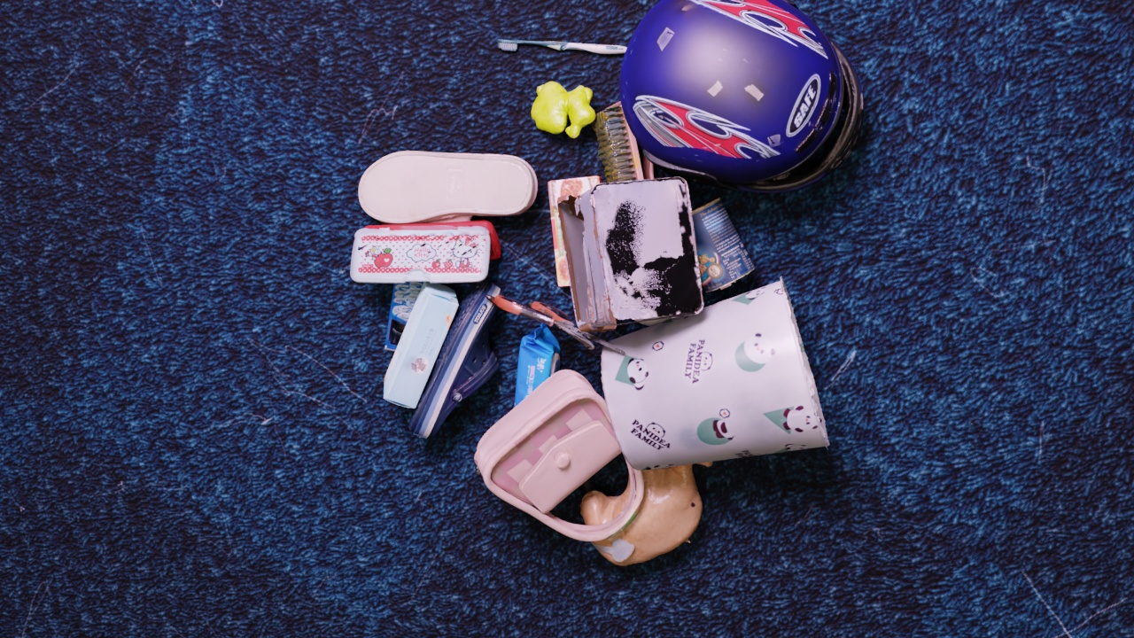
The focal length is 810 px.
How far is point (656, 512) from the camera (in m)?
1.143
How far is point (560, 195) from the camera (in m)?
1.153
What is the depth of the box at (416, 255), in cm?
115.7
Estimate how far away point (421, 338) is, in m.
1.146
